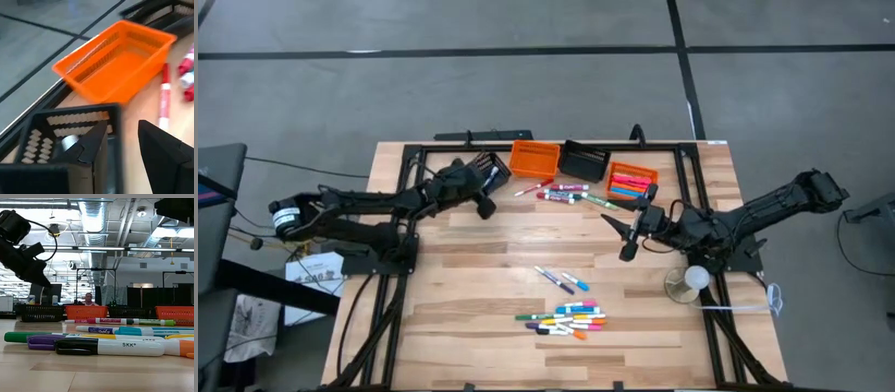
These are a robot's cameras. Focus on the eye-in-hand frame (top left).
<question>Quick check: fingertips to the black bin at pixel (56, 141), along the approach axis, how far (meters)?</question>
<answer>0.10 m.</answer>
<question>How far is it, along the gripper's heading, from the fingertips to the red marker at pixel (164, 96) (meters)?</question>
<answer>0.14 m.</answer>
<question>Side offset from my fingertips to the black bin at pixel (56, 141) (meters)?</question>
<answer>0.08 m left.</answer>
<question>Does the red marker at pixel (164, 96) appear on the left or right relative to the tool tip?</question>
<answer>Right.</answer>
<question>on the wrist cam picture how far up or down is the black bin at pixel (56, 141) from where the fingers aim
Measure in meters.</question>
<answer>0.08 m down.</answer>
